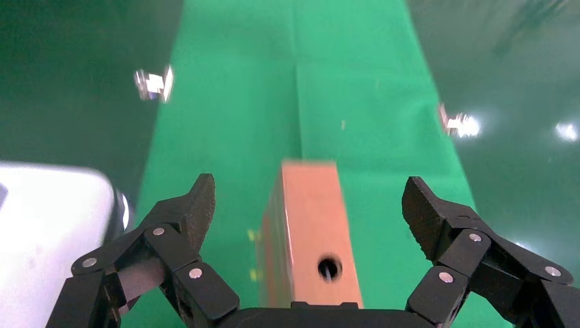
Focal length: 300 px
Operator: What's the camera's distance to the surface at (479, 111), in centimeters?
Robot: Somewhere near 64.1 cm.
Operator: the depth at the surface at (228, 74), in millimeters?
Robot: The depth is 621 mm.
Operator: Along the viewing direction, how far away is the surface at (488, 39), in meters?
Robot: The surface at (488, 39) sits about 0.765 m away.
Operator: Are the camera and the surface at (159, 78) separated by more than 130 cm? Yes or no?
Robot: no
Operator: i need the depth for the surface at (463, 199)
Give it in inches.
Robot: Somewhere near 21.2 in.
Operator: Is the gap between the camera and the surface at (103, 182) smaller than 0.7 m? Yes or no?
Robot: yes
